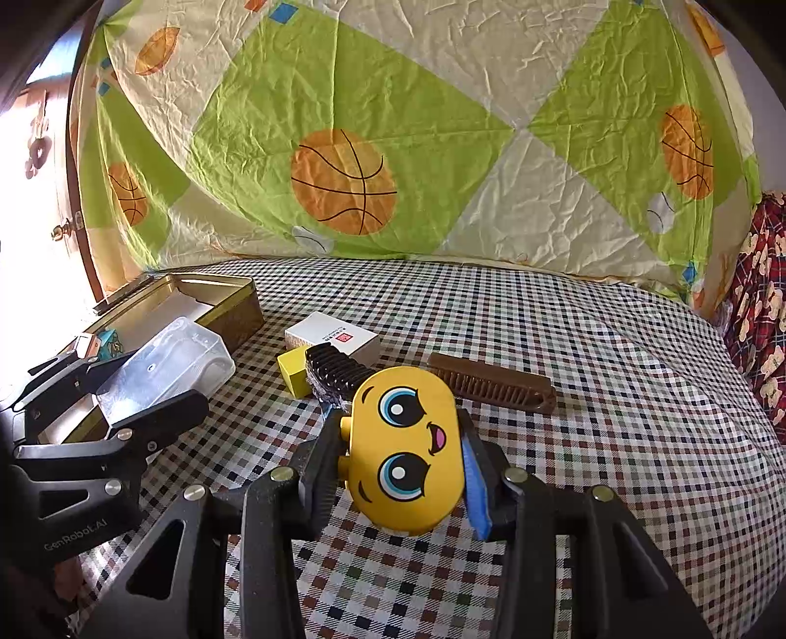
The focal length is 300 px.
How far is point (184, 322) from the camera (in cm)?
14.4
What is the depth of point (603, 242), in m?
0.344
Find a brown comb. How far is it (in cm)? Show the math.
Pixel: (491, 386)
Endpoints: (487, 404), (496, 365)
Size in the image = √((496 - 487)² + (404 - 365)²) = 40 px
True size ≈ 2.8 cm
Distance from the camera = focal length · true size / size in the image = 300 · 2.8 / 40 = 21.0 cm
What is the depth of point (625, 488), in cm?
13.4
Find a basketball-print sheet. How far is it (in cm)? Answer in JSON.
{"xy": [393, 123], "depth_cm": 31.4}
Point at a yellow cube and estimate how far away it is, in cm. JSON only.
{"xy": [294, 370], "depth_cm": 20.8}
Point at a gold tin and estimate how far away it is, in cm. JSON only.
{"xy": [231, 310], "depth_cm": 25.8}
